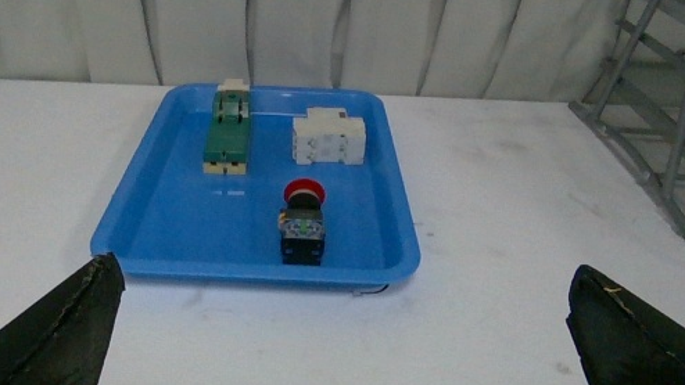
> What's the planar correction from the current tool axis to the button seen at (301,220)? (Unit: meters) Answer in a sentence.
The alignment correction needed for the button seen at (301,220) in the gripper's own frame is 0.004 m to the right and 0.219 m down.
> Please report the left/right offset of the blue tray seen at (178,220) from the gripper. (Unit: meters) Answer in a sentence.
Measured sideways from the fingers, the position of the blue tray seen at (178,220) is 0.108 m to the left.
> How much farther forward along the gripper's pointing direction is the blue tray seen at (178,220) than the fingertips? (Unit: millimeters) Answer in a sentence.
Projected onto the approach axis, the distance from the fingertips to the blue tray seen at (178,220) comes to 329 mm.
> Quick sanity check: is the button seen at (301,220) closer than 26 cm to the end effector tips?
no
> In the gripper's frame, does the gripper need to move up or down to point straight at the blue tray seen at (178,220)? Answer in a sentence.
In gripper coordinates, pointing straight at the blue tray seen at (178,220) requires the gripper to move down.
